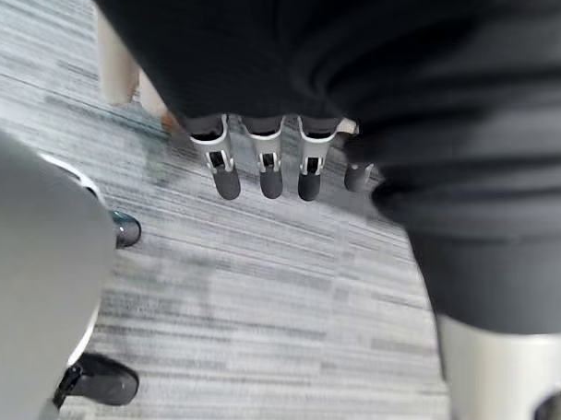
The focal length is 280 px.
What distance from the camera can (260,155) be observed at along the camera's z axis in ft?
0.57

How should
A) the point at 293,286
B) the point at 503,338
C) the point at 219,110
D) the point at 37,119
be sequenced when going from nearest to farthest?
the point at 503,338
the point at 219,110
the point at 37,119
the point at 293,286

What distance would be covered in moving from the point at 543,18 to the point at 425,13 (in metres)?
0.02

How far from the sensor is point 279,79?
80mm

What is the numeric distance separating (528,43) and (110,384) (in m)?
0.64

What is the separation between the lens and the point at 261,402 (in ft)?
1.90

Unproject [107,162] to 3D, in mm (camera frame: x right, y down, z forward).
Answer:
(-308, -84, 502)

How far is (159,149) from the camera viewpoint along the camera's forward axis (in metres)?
0.53

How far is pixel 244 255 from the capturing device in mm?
580

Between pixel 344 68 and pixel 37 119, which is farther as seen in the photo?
pixel 37 119

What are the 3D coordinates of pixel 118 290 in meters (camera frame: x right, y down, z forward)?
(-0.293, 0.146, 0.506)

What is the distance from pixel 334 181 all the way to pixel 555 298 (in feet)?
2.00

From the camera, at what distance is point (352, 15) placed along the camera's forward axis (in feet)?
0.17

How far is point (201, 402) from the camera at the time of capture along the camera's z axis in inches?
21.36

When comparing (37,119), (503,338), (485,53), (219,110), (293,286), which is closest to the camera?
(485,53)

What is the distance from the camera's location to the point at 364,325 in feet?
2.19

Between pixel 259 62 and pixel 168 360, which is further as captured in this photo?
pixel 168 360

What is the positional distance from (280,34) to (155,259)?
53.7cm

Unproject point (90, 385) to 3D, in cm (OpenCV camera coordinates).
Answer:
(-32.1, 29.7, 46.9)

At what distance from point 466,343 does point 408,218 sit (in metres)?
0.04

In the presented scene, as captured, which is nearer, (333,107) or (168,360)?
(333,107)

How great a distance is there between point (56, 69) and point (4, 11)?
0.12 metres

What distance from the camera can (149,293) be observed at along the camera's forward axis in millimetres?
520
